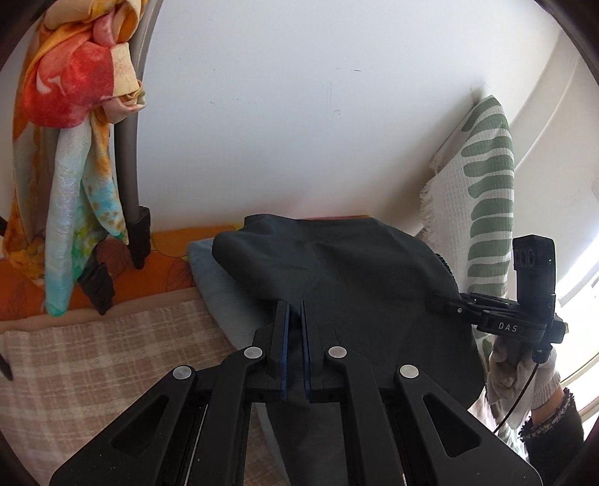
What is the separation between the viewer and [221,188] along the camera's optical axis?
0.22m

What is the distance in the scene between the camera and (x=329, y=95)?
0.19 meters

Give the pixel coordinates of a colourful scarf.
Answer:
(75, 112)

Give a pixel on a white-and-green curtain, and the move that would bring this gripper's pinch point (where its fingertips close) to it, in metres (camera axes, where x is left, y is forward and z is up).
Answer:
(483, 187), offset (-0.364, 0.192, 0.151)

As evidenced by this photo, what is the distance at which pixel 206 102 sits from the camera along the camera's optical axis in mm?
145

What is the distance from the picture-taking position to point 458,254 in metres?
0.38

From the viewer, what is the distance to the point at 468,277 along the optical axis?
385 mm

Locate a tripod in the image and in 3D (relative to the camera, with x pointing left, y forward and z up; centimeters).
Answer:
[131,150], at (10.0, 10.4, 5.9)

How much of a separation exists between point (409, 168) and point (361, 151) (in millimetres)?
163

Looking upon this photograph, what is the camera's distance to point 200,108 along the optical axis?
0.480ft

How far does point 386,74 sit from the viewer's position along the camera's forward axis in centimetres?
19.5

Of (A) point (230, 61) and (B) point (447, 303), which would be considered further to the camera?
(B) point (447, 303)

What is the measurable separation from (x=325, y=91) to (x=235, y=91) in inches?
3.61

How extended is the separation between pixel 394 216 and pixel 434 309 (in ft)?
1.17

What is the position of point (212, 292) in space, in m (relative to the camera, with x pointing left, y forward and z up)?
(0.076, 0.196, -0.042)

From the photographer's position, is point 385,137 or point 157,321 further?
point 385,137

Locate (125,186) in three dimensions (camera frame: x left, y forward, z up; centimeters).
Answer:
(11.1, 11.6, 4.0)

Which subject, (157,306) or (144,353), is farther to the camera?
(157,306)

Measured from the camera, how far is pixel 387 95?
0.22 meters

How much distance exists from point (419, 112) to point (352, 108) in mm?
147
